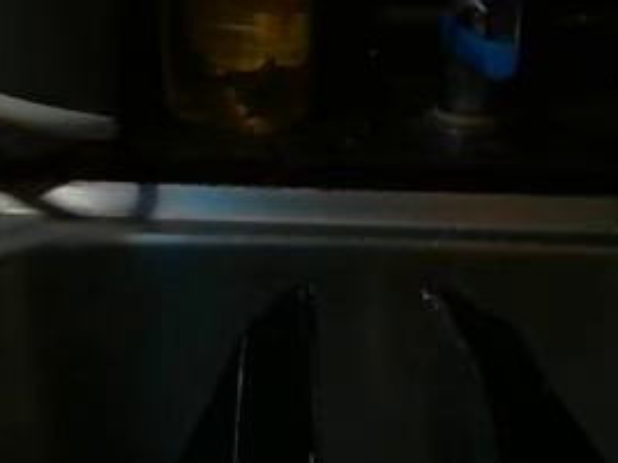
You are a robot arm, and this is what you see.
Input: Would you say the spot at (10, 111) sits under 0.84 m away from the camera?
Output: yes
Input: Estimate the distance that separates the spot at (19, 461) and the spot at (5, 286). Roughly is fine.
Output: roughly 0.09 m
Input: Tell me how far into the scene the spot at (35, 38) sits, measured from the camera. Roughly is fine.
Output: roughly 0.43 m
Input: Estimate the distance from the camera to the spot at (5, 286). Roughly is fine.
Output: roughly 0.43 m
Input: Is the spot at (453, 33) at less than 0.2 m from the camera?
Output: no
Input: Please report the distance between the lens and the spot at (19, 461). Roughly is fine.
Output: roughly 0.45 m
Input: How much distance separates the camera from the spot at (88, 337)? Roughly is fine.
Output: roughly 0.46 m
